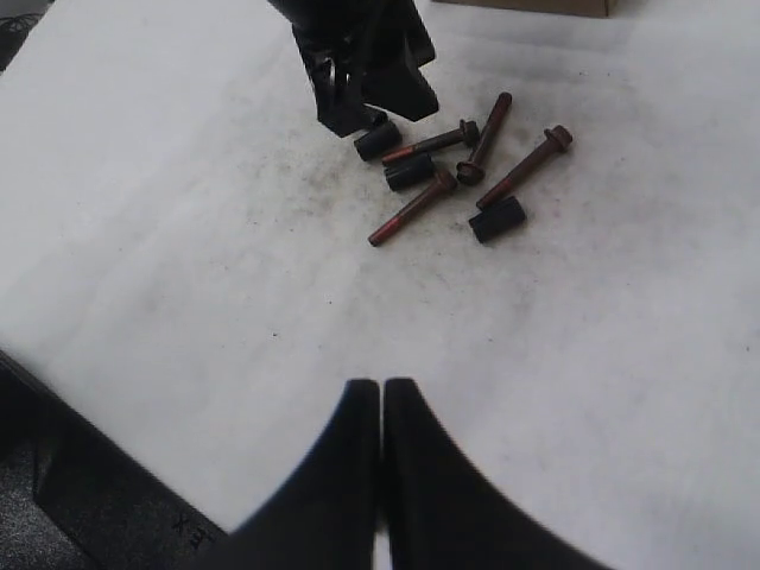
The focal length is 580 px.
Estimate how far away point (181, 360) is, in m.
0.449
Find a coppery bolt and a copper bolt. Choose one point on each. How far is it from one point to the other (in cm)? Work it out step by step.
Coppery bolt: pixel (558, 141), depth: about 38.4 cm
Copper bolt: pixel (444, 183), depth: about 40.3 cm
Gap across the image: about 7.7 cm
Depth gap = 40.3 - 38.4 = 1.9 cm
Distance = sqrt(gap across the image^2 + depth gap^2) = sqrt(7.7^2 + 1.9^2) = 7.9 cm
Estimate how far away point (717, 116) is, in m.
0.361
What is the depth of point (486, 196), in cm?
39.4
